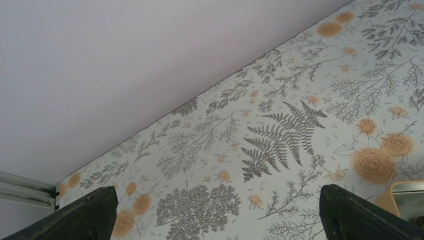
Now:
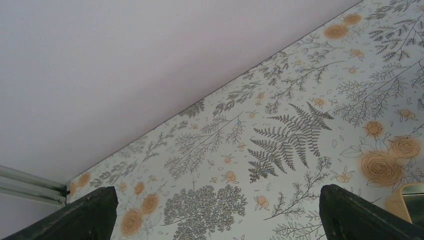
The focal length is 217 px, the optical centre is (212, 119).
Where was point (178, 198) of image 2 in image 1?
[171, 198]
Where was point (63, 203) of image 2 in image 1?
[53, 204]
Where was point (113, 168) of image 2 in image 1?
[104, 168]
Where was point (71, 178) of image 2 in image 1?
[60, 179]
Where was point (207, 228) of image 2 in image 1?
[201, 228]
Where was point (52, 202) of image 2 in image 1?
[41, 204]
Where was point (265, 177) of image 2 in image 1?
[259, 176]
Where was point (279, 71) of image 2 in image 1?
[273, 69]
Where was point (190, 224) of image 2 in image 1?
[183, 225]
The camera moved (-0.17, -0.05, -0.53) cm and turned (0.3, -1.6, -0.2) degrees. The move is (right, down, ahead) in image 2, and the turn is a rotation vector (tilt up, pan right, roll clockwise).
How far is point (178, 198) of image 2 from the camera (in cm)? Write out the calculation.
Same point in image 1: (171, 198)
Lens distortion: small
Without the rotation = (171, 198) rotated by (-0.3, 1.6, 0.2) degrees = (177, 199)
Shift in x = 177 - 178 = -1 px, too small to triangulate
Depth by eye: about 33.8 cm
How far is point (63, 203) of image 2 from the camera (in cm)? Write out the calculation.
Same point in image 1: (53, 204)
Lens distortion: small
Without the rotation = (53, 204) rotated by (-0.3, 1.6, 0.2) degrees = (62, 203)
Shift in x = 62 - 63 = -1 px, too small to triangulate
Depth by eye: about 44.4 cm
